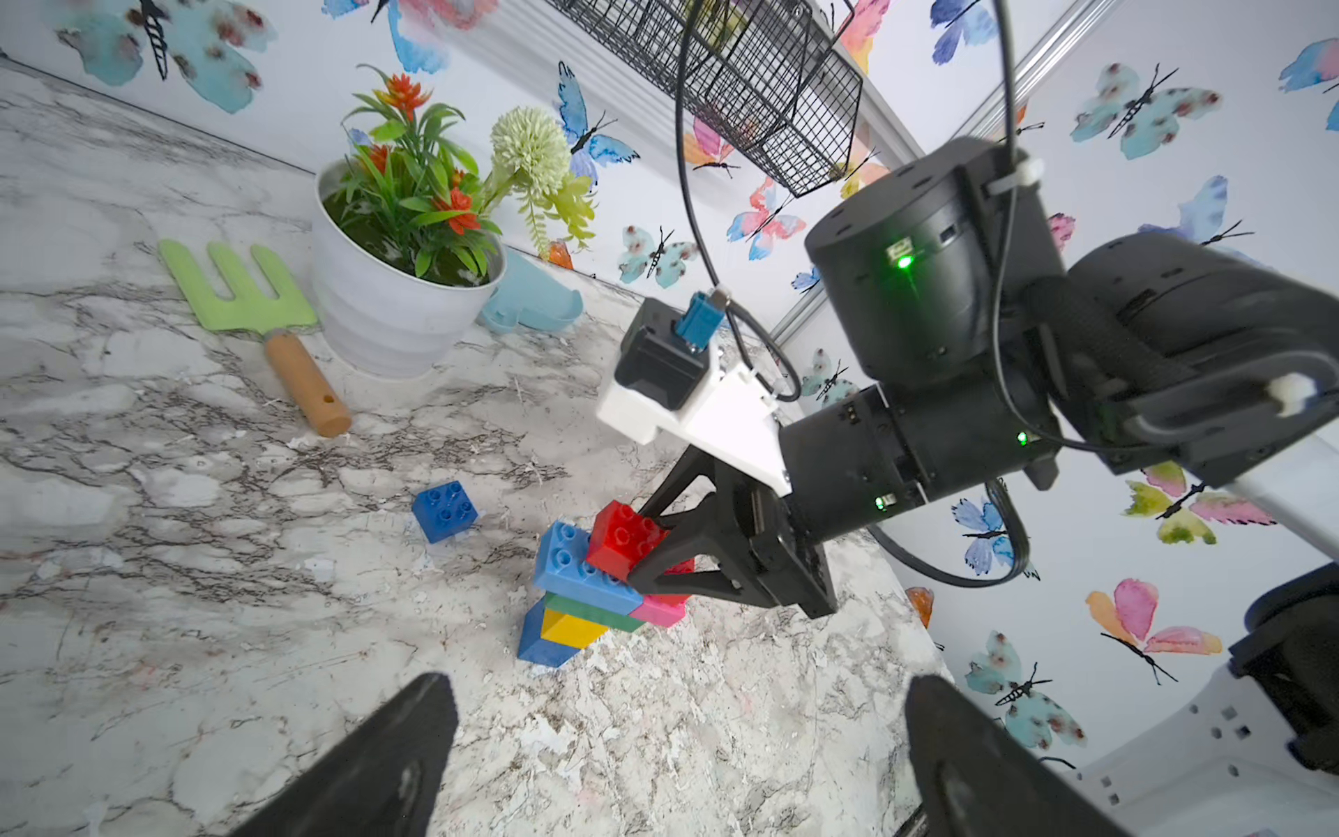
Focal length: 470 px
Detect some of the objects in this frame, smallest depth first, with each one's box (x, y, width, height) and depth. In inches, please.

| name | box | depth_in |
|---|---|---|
| yellow toy brick | [540, 610, 69, 39] | 11.8 |
| artificial flower plant | [325, 68, 268, 217] | 12.4 |
| blue toy brick | [518, 599, 63, 69] | 12.5 |
| blue toy brick | [412, 481, 66, 62] | 13.2 |
| white flower pot | [312, 160, 194, 219] | 13.2 |
| green garden fork | [158, 239, 193, 198] | 13.8 |

